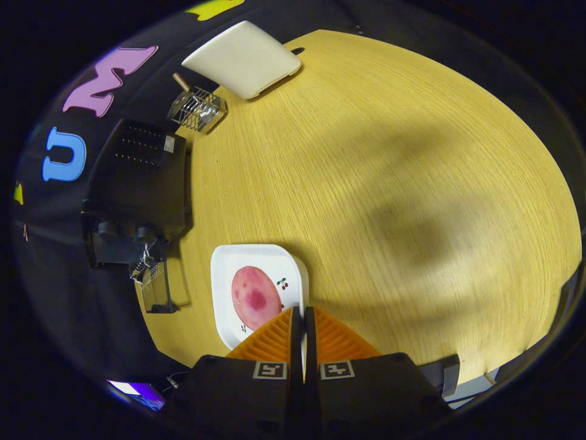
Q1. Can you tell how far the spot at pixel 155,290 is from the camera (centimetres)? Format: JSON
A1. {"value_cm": 39.9}

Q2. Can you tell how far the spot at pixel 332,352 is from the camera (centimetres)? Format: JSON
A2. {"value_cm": 7.8}

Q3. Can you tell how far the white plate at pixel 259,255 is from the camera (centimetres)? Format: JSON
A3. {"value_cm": 19.7}

